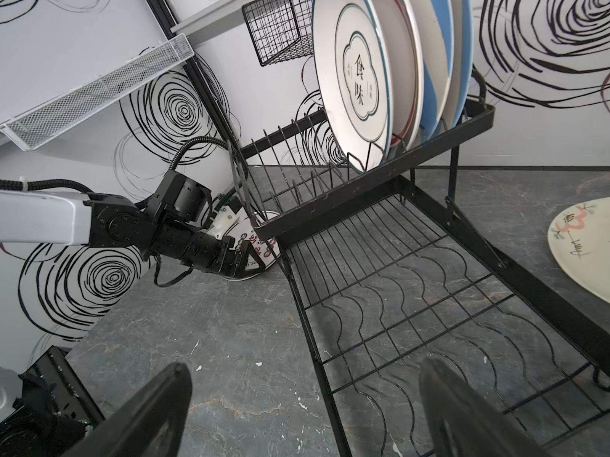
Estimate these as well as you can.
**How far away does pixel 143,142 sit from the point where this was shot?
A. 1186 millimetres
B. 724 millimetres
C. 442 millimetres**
B

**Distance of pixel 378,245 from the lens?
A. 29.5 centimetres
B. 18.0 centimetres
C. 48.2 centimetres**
C

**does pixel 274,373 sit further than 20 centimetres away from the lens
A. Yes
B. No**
A

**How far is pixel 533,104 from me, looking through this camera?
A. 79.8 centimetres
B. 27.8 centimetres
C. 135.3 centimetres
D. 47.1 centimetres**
D

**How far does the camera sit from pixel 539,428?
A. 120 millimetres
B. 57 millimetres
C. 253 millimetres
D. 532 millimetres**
C

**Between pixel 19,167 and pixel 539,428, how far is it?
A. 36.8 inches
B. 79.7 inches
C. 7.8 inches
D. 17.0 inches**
A

